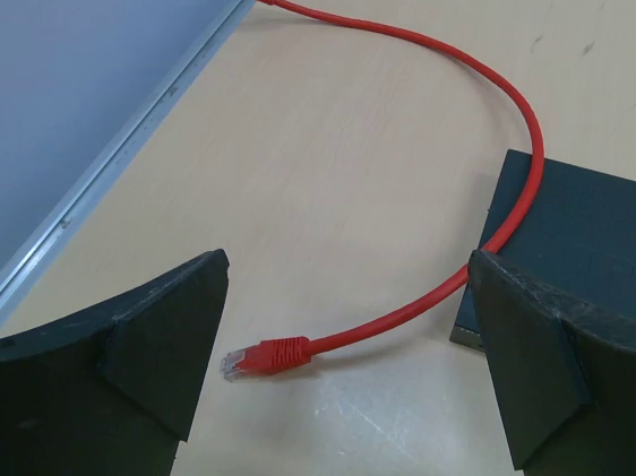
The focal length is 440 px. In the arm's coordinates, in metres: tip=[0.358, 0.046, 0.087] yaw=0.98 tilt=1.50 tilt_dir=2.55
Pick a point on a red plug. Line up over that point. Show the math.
Red plug: pixel (275, 356)
Where the gripper would land: (360, 319)
Offset right in the image ≈ -0.038 m
Offset up in the image ≈ -0.013 m
Image right, in the arm's axes = (cos(yaw), sin(yaw)) = (cos(0.98), sin(0.98)) = (0.557, 0.830)
Image up, in the arm's axes = (-sin(yaw), cos(yaw)) = (-0.830, 0.557)
Move = offset right × image right + offset up × image up = -0.038 × (0.557, 0.830) + (-0.013) × (-0.830, 0.557) = (-0.010, -0.039) m
Goal = tip + move = (0.358, 0.046) + (-0.010, -0.039) = (0.348, 0.007) m
Distance to move = √((-0.010)² + (-0.039)²) = 0.040 m
Lined up before moving (within 0.02 m)? 0.040 ≥ 0.02, so no
